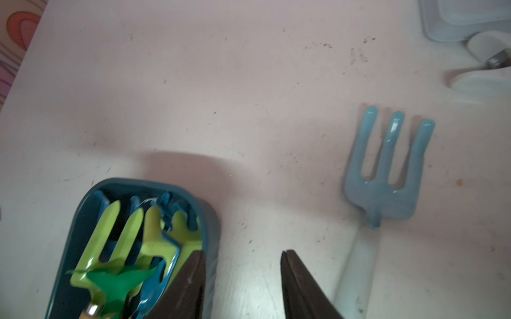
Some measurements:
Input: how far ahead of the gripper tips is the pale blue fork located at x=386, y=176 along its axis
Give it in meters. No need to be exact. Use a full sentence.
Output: For the fingertips to be even with the pale blue fork located at x=386, y=176, the arm must advance 0.10 meters.
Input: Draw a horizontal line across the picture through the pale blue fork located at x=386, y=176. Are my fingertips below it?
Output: Yes.
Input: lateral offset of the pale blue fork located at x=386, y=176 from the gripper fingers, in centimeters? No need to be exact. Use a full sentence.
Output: Compared with the fingertips, the pale blue fork located at x=386, y=176 sits off to the side by 14 centimeters to the right.
